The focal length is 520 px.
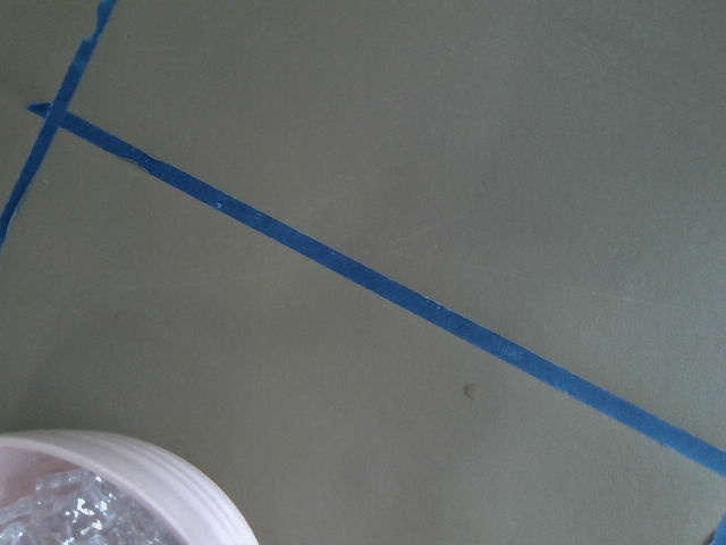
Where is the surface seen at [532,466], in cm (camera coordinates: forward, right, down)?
(25.0, 8.0, 9.3)

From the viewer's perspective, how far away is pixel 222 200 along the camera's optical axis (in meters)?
0.278

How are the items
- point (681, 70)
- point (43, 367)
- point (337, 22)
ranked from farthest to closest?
point (43, 367), point (337, 22), point (681, 70)

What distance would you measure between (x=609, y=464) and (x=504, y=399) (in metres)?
0.056

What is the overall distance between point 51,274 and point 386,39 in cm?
22.3

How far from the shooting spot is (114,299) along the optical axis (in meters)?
0.287

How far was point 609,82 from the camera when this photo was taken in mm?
248

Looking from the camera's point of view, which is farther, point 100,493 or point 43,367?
point 43,367

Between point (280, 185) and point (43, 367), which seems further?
point (43, 367)

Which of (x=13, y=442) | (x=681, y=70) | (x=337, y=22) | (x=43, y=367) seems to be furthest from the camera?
(x=43, y=367)

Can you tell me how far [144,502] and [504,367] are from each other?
0.164 m

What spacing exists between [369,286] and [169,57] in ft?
0.544

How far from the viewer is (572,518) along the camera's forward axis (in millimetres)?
247

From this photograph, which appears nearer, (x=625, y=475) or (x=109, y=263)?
(x=625, y=475)

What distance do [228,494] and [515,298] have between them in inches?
7.03

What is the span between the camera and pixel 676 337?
0.241 m

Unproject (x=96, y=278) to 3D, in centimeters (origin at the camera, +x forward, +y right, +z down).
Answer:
(28.9, -14.7, 0.4)

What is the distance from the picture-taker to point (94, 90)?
292 mm

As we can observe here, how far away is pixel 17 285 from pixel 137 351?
0.083 m

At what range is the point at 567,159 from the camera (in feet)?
0.821

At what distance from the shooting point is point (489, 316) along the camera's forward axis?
255mm

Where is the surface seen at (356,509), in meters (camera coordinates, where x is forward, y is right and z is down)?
(0.263, -0.004, 0.120)

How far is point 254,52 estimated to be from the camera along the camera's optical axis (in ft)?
0.909
